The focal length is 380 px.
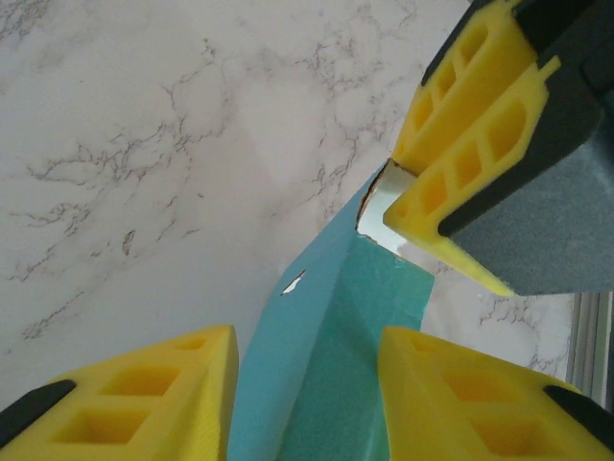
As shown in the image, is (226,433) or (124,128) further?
(124,128)

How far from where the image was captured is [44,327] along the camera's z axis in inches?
6.96

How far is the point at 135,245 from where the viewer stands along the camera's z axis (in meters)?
0.20

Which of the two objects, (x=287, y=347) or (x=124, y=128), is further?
(x=124, y=128)

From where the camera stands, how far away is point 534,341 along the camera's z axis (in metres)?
0.28

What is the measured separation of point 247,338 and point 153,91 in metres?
0.17

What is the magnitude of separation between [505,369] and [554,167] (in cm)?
3.7

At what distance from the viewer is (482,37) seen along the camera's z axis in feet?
0.32

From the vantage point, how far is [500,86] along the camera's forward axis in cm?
9.6

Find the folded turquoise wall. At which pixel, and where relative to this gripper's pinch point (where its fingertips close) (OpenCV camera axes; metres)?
[317,365], offset (0.002, 0.003, -0.007)

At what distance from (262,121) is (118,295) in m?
0.14

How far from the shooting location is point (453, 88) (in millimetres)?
101

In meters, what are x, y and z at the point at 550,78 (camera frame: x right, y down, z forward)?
(0.044, -0.027, 0.067)

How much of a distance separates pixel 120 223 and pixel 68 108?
0.252 ft

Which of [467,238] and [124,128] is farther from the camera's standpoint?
[124,128]

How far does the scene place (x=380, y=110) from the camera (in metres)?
0.30

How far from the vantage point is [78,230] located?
196 mm

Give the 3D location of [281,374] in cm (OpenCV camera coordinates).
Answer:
(-0.7, 4.1, 10.7)
